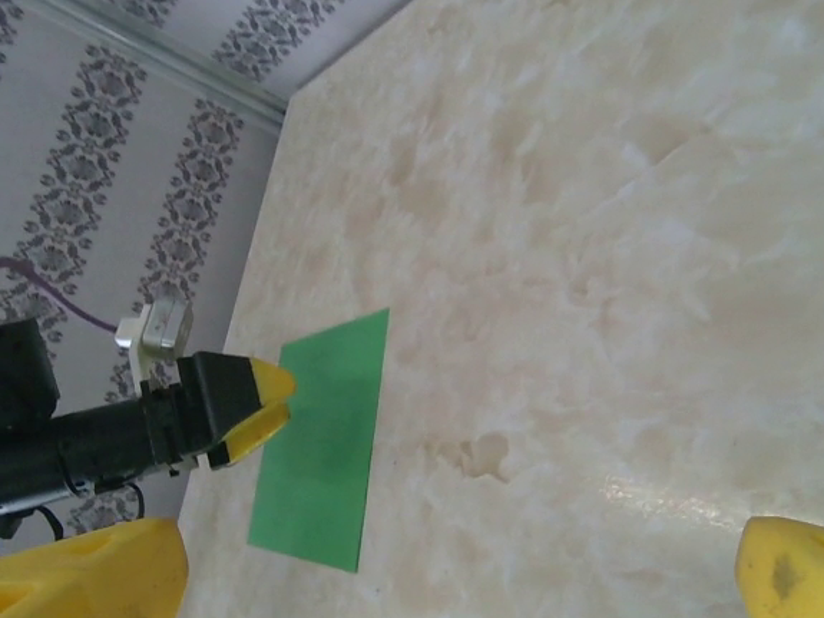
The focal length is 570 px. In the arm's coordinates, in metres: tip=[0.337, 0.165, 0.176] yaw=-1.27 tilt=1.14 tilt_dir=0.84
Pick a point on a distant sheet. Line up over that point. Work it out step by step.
Distant sheet: pixel (323, 442)
Where the gripper would land: (818, 569)
Gap right in the picture ~ -0.351 m
Gap up in the picture ~ 0.113 m
Picture right, in the arm's axes = (cos(yaw), sin(yaw)) = (cos(-1.27), sin(-1.27)) = (0.296, -0.955)
Picture up, in the arm's axes = (-sin(yaw), cos(yaw)) = (0.955, 0.296)
Move = gap right * picture right + gap up * picture up = -0.351 * (0.296, -0.955) + 0.113 * (0.955, 0.296) = (0.004, 0.369) m
Goal = tip + move = (0.337, 0.165) + (0.004, 0.369) = (0.341, 0.534) m
Distance to move = sqrt(0.004**2 + 0.369**2) = 0.369 m
Already lined up (within 0.02 m)? 0.369 >= 0.02, so no
